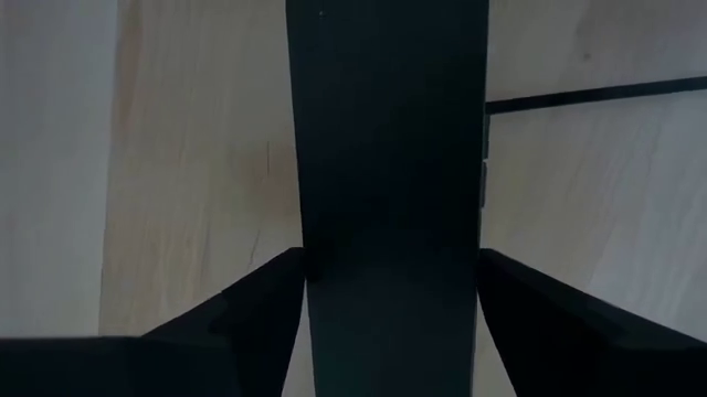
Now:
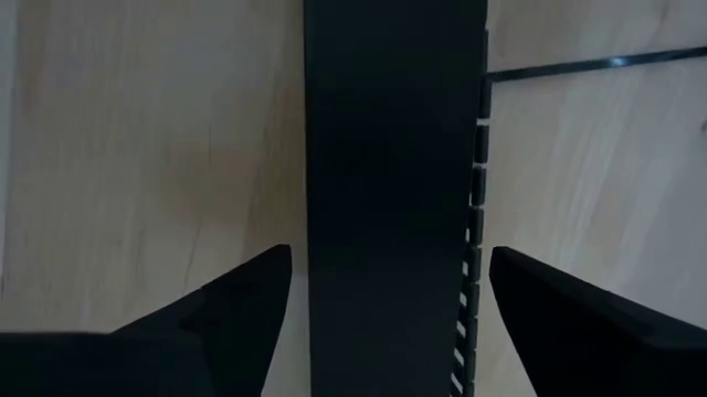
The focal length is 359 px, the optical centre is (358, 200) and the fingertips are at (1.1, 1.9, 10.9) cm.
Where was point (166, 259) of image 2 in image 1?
[228, 256]
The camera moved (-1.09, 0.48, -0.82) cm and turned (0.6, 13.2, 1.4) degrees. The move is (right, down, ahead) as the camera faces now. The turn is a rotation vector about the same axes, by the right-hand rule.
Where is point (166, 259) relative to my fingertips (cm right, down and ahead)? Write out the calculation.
Match in image 1: (228, 256)
Lens distortion: small
With the camera's turn undone = (228, 256) rotated by (-0.6, -13.2, -1.4) degrees = (125, 272)
Disparity in x = 125 - 166 = -41 px
Pixels from centre = 125 - 358 = -233 px
Depth = (focal length × move right - pixels from centre × move ahead) / disparity = (359 × (-1.09) - (-233) × (-0.82)) / (-41) = (-391.31 - 191.06) / (-41) = -582.37 / (-41) = 14.2 cm
Right of the camera = (x - centre x) × depth / focal length = (166 - 358) × 14.2 / 359 = -7.6 cm
Down from the camera = (y - centre y) × depth / focal length = (259 - 200) × 14.2 / 359 = 2.3 cm
From the fingertips = (right, down, depth) - fingertips = (-7.6, 2.3, 14.2) - (1.1, 1.9, 10.9) = (-8.7, 0.4, 3.3) cm
Is that point where the fingertips would close? no
